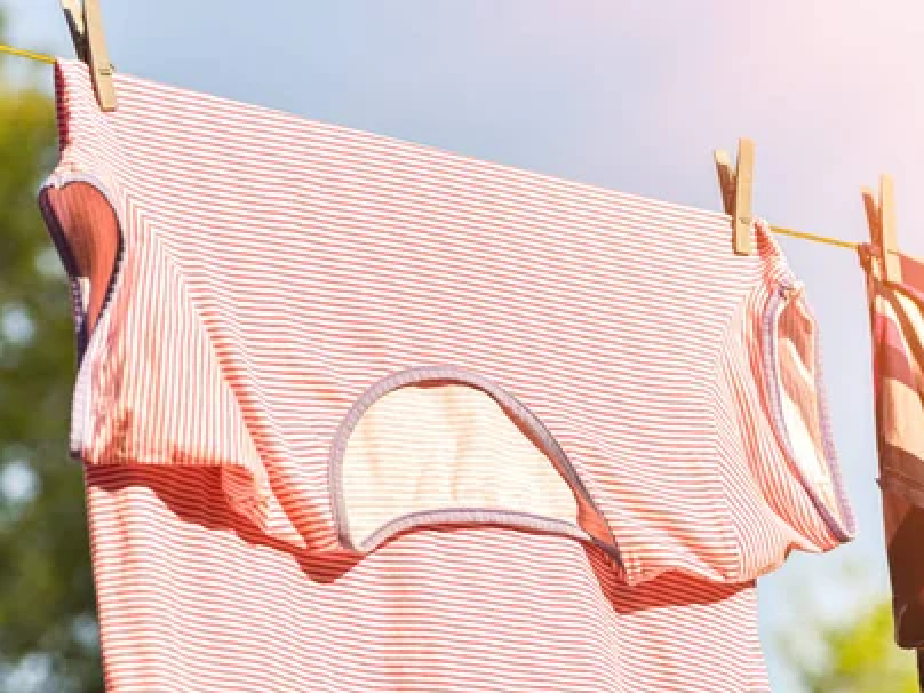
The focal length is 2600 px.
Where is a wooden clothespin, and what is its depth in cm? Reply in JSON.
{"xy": [737, 193], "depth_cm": 162.5}
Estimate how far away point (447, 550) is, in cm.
143.3
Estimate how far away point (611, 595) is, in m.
1.50
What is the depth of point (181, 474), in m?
1.37
